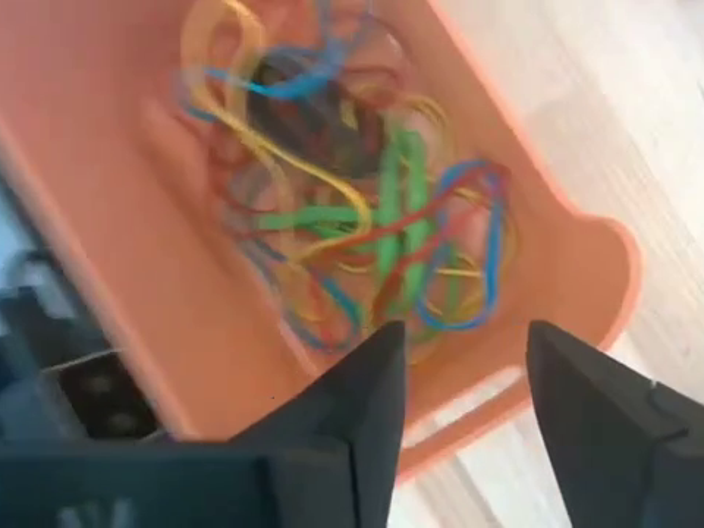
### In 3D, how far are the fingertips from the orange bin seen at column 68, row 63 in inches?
About 6.6 in.

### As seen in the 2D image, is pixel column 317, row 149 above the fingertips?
Yes.

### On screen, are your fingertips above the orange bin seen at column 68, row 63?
No.

